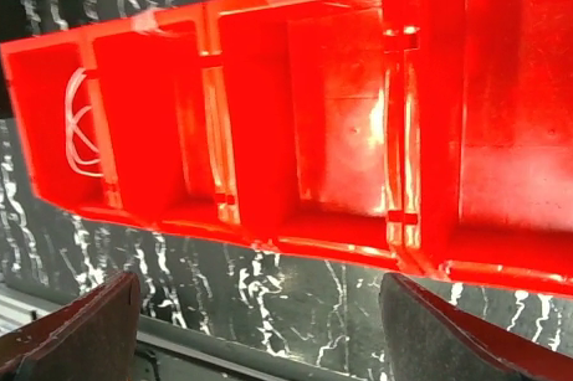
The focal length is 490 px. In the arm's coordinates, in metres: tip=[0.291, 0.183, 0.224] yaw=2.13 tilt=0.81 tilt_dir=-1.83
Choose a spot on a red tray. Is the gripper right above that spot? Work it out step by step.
Red tray: pixel (440, 117)
Spot straight below the gripper: (409, 191)
Gap right in the picture ≈ 0.003 m
Gap up in the picture ≈ 0.035 m
Picture right, in the arm's axes = (cos(yaw), sin(yaw)) = (cos(2.13), sin(2.13)) = (-0.531, 0.848)
Picture up, in the arm's axes = (-sin(yaw), cos(yaw)) = (-0.848, -0.531)
Move = gap right × picture right + gap up × picture up = 0.003 × (-0.531, 0.848) + 0.035 × (-0.848, -0.531) = (-0.031, -0.016) m
Goal = tip + move = (0.291, 0.183) + (-0.031, -0.016) = (0.260, 0.167) m
Length of the move = √((-0.031)² + (-0.016)²) = 0.035 m
Lined up (within 0.02 m)? 0.035 ≥ 0.02, so no
